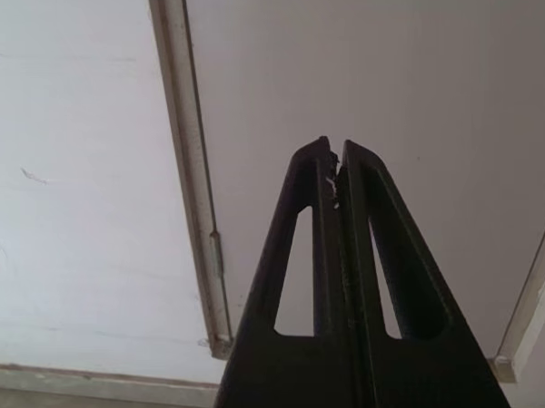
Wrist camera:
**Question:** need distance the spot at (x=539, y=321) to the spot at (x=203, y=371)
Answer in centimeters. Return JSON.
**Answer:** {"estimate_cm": 62.8}

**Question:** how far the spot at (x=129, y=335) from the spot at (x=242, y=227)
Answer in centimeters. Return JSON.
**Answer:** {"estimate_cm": 35.7}

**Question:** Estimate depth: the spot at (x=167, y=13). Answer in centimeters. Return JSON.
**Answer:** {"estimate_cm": 70.2}

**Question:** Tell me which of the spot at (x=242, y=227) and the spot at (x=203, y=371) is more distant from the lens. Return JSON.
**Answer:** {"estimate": "spot at (x=203, y=371)"}

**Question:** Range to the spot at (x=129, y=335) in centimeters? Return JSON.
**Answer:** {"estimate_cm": 112.8}

